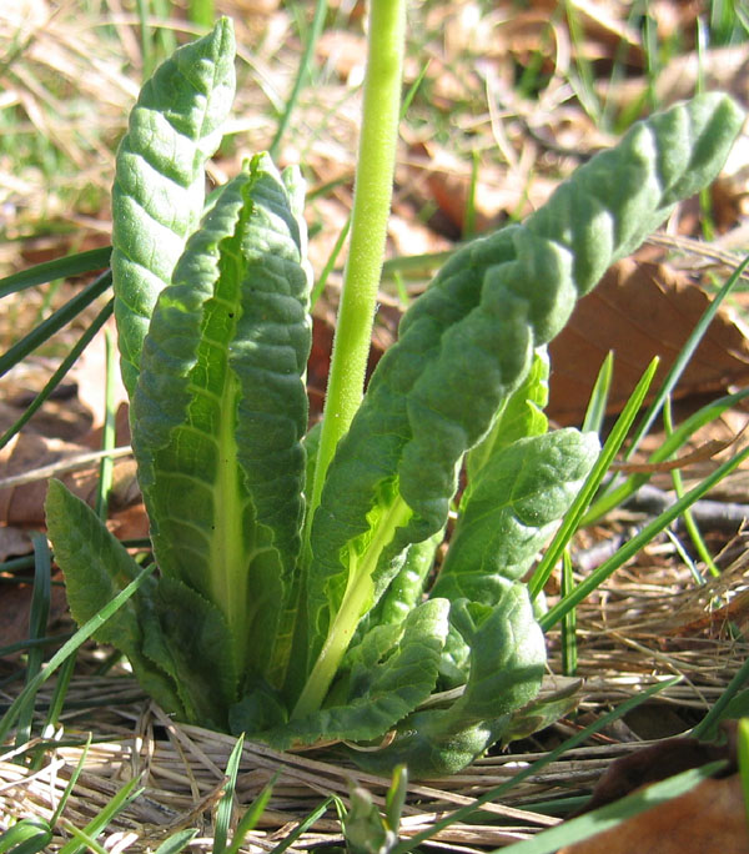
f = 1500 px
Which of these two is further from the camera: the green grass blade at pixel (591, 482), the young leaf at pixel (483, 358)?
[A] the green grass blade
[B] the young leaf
[A]
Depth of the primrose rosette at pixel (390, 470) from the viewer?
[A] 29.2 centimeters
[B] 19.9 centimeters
[B]
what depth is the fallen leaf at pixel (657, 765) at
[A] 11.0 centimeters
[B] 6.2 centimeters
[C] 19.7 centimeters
[C]
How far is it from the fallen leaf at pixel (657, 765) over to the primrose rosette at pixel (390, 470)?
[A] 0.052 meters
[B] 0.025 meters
[A]
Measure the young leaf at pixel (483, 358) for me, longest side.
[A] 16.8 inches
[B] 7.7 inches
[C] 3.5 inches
[C]
